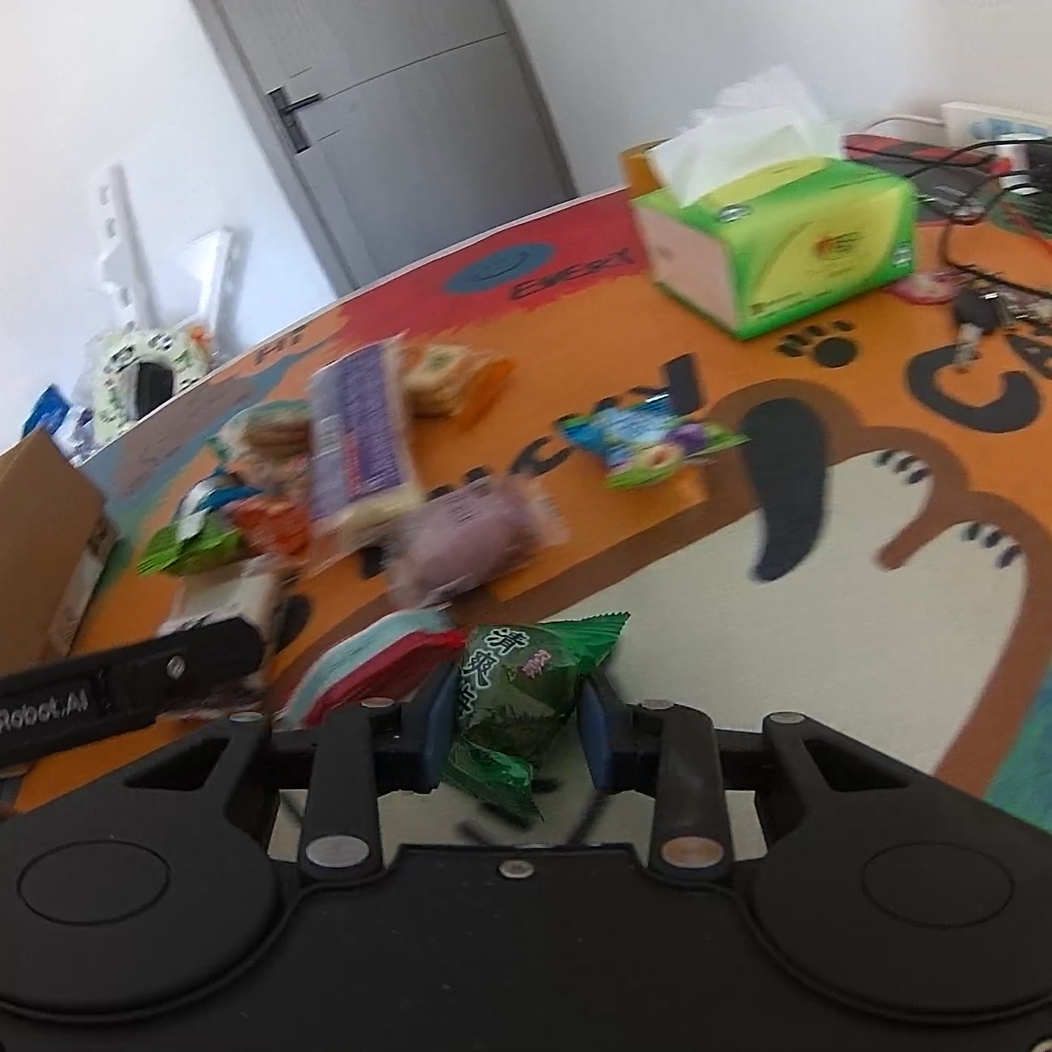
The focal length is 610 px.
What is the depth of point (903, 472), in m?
0.18
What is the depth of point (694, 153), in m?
0.25
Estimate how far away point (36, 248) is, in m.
1.31
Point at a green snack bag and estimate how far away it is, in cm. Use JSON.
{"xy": [519, 673], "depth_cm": 12.5}
